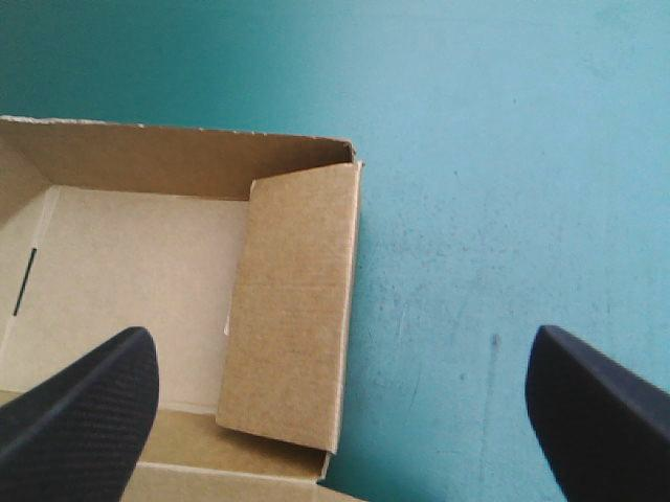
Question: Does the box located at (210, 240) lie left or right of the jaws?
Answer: left

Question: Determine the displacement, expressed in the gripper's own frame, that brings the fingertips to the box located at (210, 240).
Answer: left: 10.7cm / down: 9.4cm / forward: 30.6cm

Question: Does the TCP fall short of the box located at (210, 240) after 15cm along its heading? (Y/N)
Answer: Y

